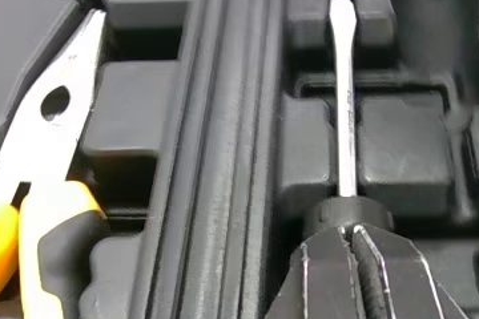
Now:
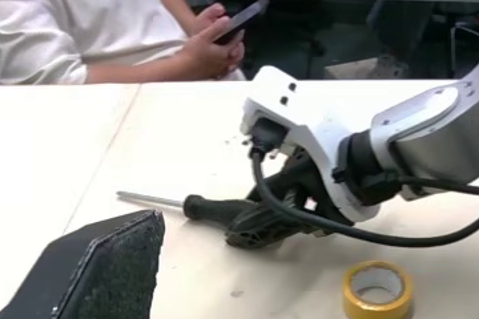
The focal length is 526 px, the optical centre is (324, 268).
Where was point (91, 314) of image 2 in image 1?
on the gripper
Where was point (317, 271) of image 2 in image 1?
out of view
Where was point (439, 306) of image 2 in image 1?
out of view
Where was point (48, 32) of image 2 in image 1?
out of view
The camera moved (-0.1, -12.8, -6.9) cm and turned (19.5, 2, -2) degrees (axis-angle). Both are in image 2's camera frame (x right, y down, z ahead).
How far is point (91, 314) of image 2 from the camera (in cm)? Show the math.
In image 1: it moves with the camera, so can't triangulate
Estimated depth ≈ 6.7 cm
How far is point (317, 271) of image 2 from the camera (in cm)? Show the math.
In image 1: out of view, so can't triangulate
Estimated depth ≈ 39.9 cm
